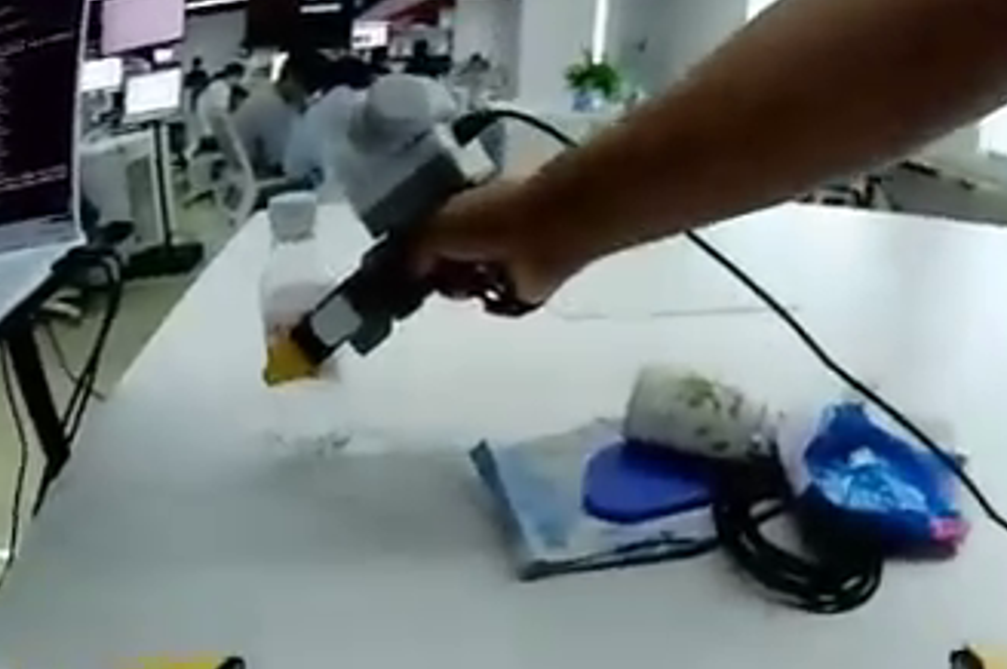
(1) The blue bag at (x=876, y=480) stays put; if you carried the blue cloth at (x=557, y=507) there, would you move it right or left across the image?
A: left
B: right
Solution: B
(2) Would the patterned cup turn out narrow enough for fingers spreading to 4 centimetres?
A: No
B: Yes
Solution: A
(3) Is the patterned cup sitting left or right of the blue bag at (x=876, y=480) in the photo?
A: left
B: right
Solution: A
